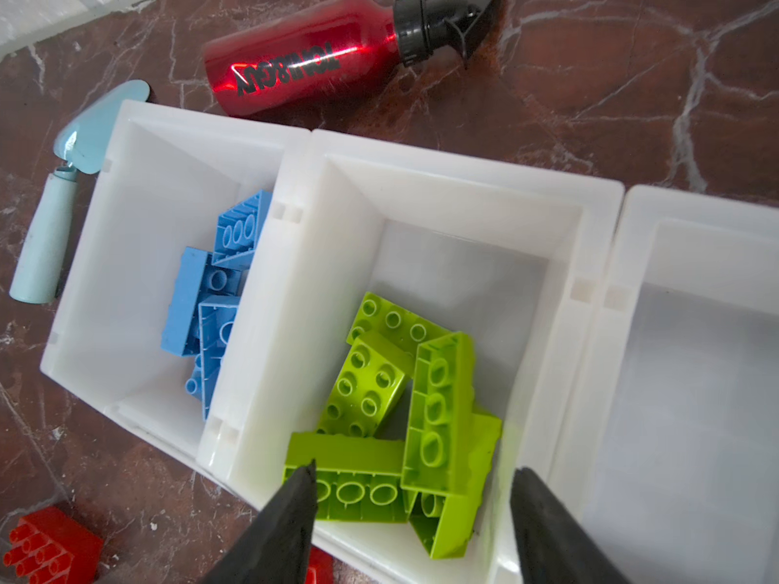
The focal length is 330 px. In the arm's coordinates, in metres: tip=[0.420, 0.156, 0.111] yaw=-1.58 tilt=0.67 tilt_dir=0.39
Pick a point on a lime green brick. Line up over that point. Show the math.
Lime green brick: pixel (435, 471)
Spot straight below the gripper: (438, 438)
Offset right in the picture ≈ -0.001 m
Offset up in the picture ≈ -0.012 m
Picture right, in the arm's axes = (cos(yaw), sin(yaw)) = (cos(-1.58), sin(-1.58)) = (-0.009, -1.000)
Picture up, in the arm's axes = (-sin(yaw), cos(yaw)) = (1.000, -0.009)
Move = offset right × picture right + offset up × picture up = -0.001 × (-0.009, -1.000) + (-0.012) × (1.000, -0.009) = (-0.012, 0.001) m
Goal = tip + move = (0.420, 0.156) + (-0.012, 0.001) = (0.408, 0.157) m
Distance to move = √((-0.012)² + 0.001²) = 0.012 m
Already lined up (within 0.02 m)? 0.012 < 0.02, so yes
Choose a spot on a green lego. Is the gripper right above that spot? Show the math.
Green lego: pixel (358, 463)
Spot straight below the gripper: (438, 438)
Offset right in the picture ≈ -0.039 m
Offset up in the picture ≈ -0.013 m
Picture right, in the arm's axes = (cos(yaw), sin(yaw)) = (cos(-1.58), sin(-1.58)) = (-0.009, -1.000)
Picture up, in the arm's axes = (-sin(yaw), cos(yaw)) = (1.000, -0.009)
Move = offset right × picture right + offset up × picture up = -0.039 × (-0.009, -1.000) + (-0.013) × (1.000, -0.009) = (-0.013, 0.039) m
Goal = tip + move = (0.420, 0.156) + (-0.013, 0.039) = (0.407, 0.195) m
Distance to move = √((-0.013)² + 0.039²) = 0.041 m
Lined up (within 0.02 m)? 0.041 ≥ 0.02, so no
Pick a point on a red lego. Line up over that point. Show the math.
Red lego: pixel (56, 552)
Spot straight below the gripper: (438, 438)
Offset right in the picture ≈ -0.291 m
Offset up in the picture ≈ -0.103 m
Picture right, in the arm's axes = (cos(yaw), sin(yaw)) = (cos(-1.58), sin(-1.58)) = (-0.009, -1.000)
Picture up, in the arm's axes = (-sin(yaw), cos(yaw)) = (1.000, -0.009)
Move = offset right × picture right + offset up × picture up = -0.291 × (-0.009, -1.000) + (-0.103) × (1.000, -0.009) = (-0.100, 0.292) m
Goal = tip + move = (0.420, 0.156) + (-0.100, 0.292) = (0.320, 0.448) m
Distance to move = √((-0.100)² + 0.292²) = 0.309 m
Already lined up (within 0.02 m)? 0.309 ≥ 0.02, so no
